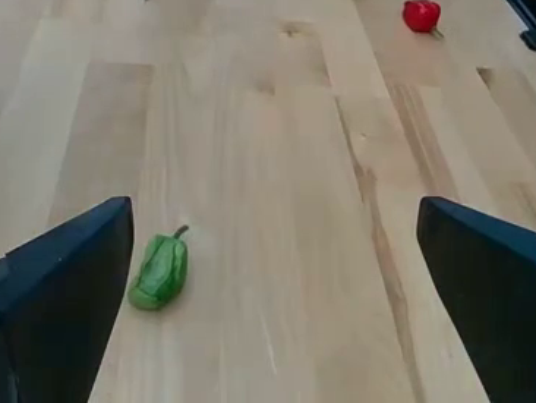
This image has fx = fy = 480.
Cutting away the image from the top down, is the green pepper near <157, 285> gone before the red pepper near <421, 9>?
No
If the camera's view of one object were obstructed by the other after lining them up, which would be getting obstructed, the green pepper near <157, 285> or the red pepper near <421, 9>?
The red pepper
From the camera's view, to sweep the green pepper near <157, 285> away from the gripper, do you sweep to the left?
Yes
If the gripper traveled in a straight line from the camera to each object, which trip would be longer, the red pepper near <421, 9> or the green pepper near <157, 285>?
The red pepper
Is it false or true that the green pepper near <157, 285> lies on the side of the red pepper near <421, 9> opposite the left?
False
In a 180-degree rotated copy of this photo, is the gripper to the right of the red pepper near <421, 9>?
Yes
